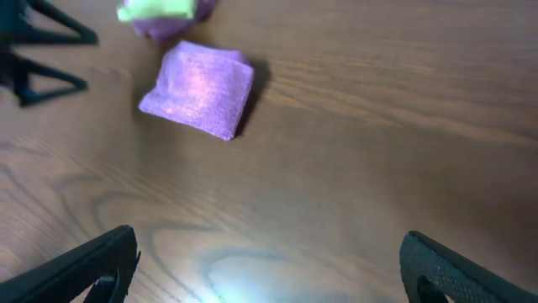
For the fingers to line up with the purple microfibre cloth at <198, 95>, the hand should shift 9.1 cm left.
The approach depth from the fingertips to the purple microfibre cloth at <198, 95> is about 28.2 cm.
